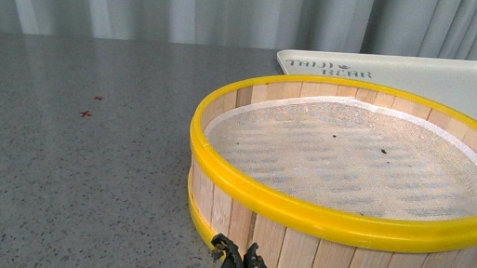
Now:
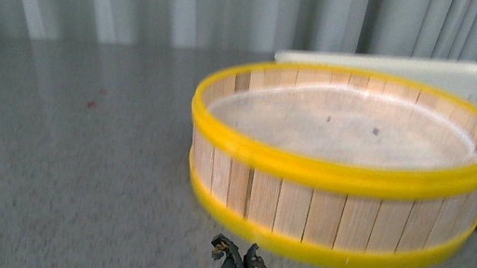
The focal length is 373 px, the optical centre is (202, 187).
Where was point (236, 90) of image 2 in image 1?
[237, 104]
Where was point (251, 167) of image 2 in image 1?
[253, 212]
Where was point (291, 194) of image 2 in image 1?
[296, 241]
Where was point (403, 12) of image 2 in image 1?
[411, 8]
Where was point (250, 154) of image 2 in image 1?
[252, 197]
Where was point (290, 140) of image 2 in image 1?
[294, 164]
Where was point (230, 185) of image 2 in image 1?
[231, 223]
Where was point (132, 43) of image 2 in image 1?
[129, 38]
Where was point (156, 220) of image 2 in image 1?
[153, 254]
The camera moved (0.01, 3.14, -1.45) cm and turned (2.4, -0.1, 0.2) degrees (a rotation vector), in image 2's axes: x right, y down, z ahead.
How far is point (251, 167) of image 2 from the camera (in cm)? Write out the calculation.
Match in image 1: (253, 212)
Lens distortion: small
With the camera's turn undone = (253, 212) rotated by (-2.4, 0.1, -0.2) degrees = (254, 228)
Parallax in y = 228 - 167 = 61 px
Pixels from centre = 228 - 187 = 41 px
Depth = (focal length × move down - pixels from centre × move ahead) / parallax = (373 × 3.14 - 41 × (-1.45)) / 61 = (1171.22 - (-59.45)) / 61 = 1230.67 / 61 = 20.2 cm
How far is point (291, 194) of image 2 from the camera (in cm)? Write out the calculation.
Match in image 1: (296, 241)
Lens distortion: small
With the camera's turn undone = (296, 241) rotated by (-2.4, 0.1, -0.2) degrees = (298, 257)
Parallax in y = 257 - 194 = 63 px
Pixels from centre = 257 - 187 = 70 px
Depth = (focal length × move down - pixels from centre × move ahead) / parallax = (373 × 3.14 - 70 × (-1.45)) / 63 = (1171.22 - (-101.5)) / 63 = 1272.72 / 63 = 20.2 cm
